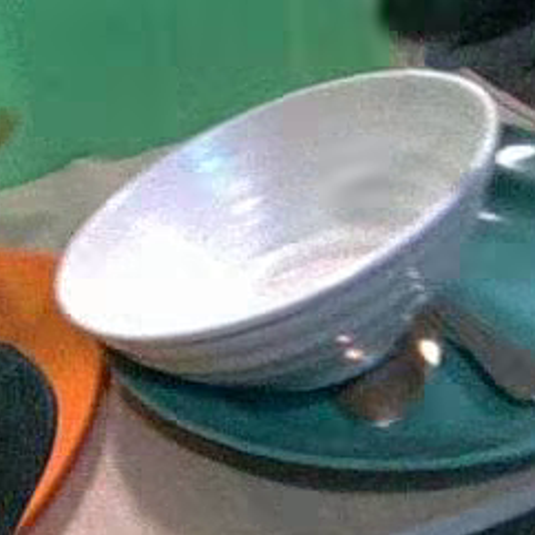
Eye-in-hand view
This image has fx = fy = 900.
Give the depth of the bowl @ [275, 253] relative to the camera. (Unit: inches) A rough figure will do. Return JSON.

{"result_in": 14}

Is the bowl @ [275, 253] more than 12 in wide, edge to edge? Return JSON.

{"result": false}

